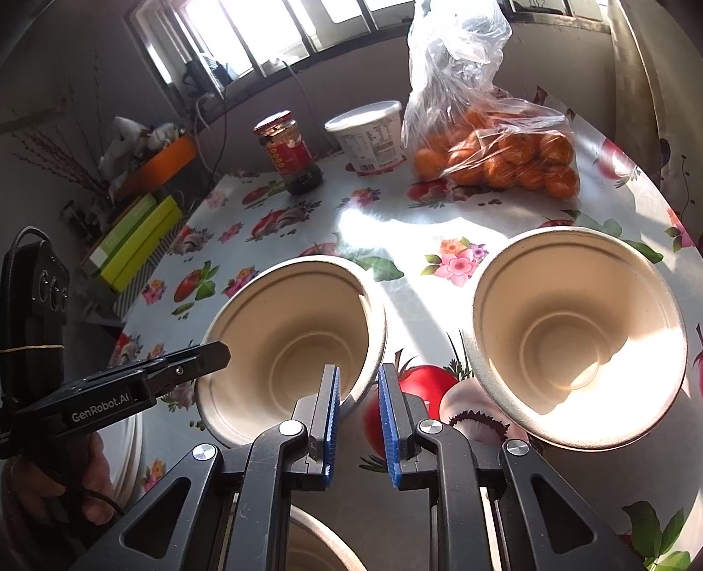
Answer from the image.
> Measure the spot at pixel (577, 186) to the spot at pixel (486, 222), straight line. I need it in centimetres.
approx 11.2 centimetres
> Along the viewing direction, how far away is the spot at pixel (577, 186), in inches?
Its depth is about 8.0 inches.
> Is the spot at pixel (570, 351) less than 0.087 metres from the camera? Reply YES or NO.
NO
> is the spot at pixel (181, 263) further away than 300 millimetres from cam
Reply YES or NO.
YES
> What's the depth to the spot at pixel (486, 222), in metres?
Roughly 0.240 metres.
